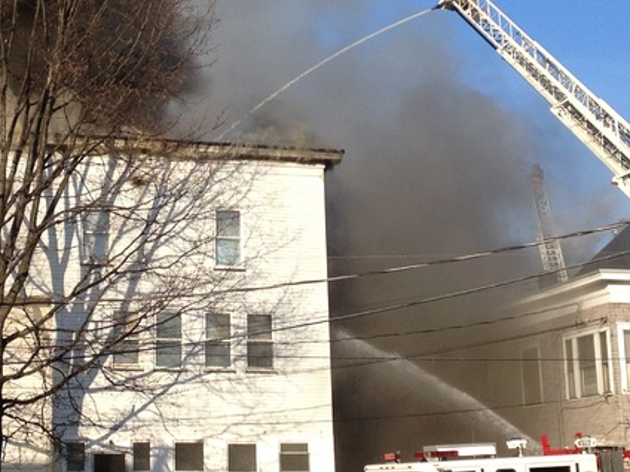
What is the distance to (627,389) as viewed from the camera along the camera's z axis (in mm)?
23941

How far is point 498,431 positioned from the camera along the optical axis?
28049 millimetres

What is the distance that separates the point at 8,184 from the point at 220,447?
7.80 meters

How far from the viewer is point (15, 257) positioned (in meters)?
17.7

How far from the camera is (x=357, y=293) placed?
103 ft

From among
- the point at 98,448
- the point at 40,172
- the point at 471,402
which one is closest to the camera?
the point at 40,172

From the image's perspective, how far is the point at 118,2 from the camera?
58.5 ft

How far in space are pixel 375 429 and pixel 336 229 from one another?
595 centimetres

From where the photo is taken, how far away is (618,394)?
2396 centimetres

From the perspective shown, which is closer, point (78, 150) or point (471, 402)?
point (78, 150)

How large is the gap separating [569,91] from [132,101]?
9575 millimetres

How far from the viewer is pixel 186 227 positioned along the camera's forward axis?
2256 centimetres

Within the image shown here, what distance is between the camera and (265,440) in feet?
74.5

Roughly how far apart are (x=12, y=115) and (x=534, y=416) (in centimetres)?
1444

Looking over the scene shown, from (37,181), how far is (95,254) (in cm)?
521

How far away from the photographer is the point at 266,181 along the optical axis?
23.6 m

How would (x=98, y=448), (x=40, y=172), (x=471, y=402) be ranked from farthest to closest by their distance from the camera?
(x=471, y=402), (x=98, y=448), (x=40, y=172)

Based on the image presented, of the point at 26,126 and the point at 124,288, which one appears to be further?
the point at 124,288

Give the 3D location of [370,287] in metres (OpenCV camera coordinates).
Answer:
(1.50, 1.39, 31.89)

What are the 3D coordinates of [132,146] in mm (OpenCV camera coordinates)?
(-3010, -1487, 18970)

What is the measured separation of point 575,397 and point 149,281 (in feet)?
31.9

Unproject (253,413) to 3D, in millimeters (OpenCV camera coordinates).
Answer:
(-1214, 3471, 22777)

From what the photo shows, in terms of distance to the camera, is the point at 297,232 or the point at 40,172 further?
the point at 297,232
